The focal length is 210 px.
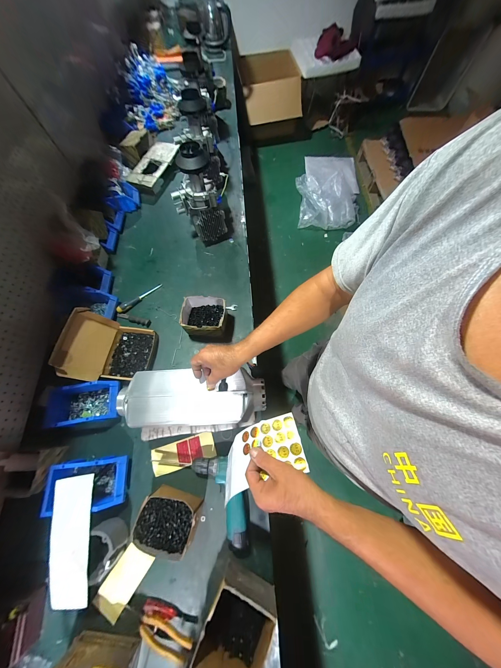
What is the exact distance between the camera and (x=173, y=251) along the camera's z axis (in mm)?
954

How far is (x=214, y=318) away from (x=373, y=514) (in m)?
0.638

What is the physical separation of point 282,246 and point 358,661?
2.397 metres

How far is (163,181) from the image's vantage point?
43.74 inches

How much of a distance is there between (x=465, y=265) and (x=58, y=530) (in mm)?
895

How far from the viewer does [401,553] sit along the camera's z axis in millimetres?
268

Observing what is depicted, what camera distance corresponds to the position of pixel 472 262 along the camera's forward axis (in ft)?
0.532

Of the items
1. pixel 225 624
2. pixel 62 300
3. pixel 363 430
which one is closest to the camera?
pixel 363 430

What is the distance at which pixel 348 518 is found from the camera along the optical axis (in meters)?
0.298

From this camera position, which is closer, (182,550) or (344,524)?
(344,524)

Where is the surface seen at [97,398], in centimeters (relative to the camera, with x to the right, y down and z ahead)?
(-50.2, 21.2, 70.6)

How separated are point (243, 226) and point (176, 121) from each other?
1027mm

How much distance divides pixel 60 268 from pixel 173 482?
83.3 cm

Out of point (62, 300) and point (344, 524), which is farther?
point (62, 300)

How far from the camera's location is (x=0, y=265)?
65.8 cm

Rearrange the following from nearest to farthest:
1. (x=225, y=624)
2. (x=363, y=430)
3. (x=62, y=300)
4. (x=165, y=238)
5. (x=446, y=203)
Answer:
(x=446, y=203)
(x=363, y=430)
(x=225, y=624)
(x=62, y=300)
(x=165, y=238)

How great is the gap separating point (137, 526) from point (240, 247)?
981 millimetres

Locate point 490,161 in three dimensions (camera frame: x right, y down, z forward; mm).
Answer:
(175, -126, 156)

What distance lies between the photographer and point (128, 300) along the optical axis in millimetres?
875

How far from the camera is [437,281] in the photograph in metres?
0.181

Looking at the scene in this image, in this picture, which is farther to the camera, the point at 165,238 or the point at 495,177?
the point at 165,238

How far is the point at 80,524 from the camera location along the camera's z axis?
0.524 metres

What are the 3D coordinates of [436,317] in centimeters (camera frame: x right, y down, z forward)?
(15.2, -1.4, 17.5)
